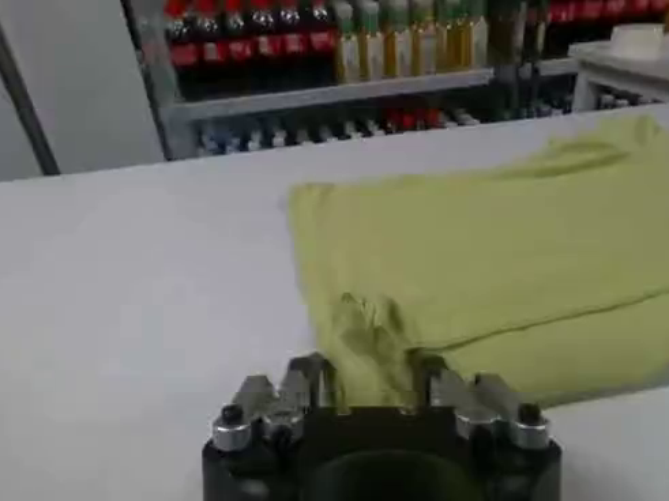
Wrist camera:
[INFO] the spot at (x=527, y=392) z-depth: 216 mm
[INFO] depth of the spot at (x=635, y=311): 252 mm
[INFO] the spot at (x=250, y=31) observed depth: 1171 mm
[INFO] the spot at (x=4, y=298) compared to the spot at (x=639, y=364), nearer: the spot at (x=639, y=364)
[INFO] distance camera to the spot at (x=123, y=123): 1779 mm
